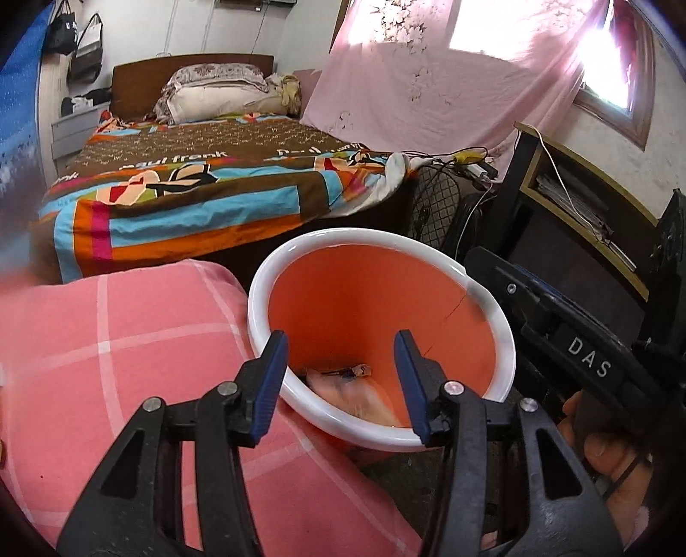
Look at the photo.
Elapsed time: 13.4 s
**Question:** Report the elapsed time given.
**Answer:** 13.4 seconds

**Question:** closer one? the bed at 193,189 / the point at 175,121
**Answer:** bed at 193,189

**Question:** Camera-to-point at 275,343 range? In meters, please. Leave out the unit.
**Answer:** 0.104

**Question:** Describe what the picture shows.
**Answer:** A black gripper faces a tipped orange tub with a white rim and a pale item inside, in a bedroom with colorful bedding and a pink curtain.

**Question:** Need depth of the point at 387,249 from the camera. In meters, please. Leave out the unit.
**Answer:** 0.350

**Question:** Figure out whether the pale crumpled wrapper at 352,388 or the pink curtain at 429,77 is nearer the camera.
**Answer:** pale crumpled wrapper

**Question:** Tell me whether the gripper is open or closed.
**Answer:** The gripper is open.

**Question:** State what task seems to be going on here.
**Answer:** Someone seems to be using a hand-held gripper to put something into a tub or take it out.

